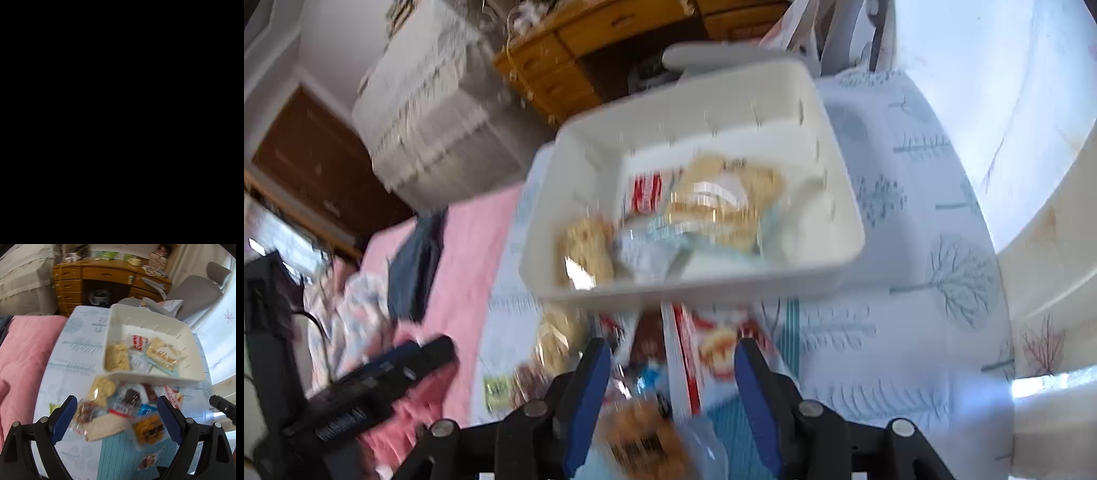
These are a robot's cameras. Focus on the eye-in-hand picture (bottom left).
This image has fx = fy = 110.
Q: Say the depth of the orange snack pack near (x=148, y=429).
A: Approximately 220 millimeters.
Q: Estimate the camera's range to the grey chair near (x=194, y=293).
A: It's roughly 491 millimeters from the lens.
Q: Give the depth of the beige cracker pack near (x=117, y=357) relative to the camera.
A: I'd say 304 millimeters.
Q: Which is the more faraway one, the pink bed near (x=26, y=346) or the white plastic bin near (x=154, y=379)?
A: The pink bed is the farther one.
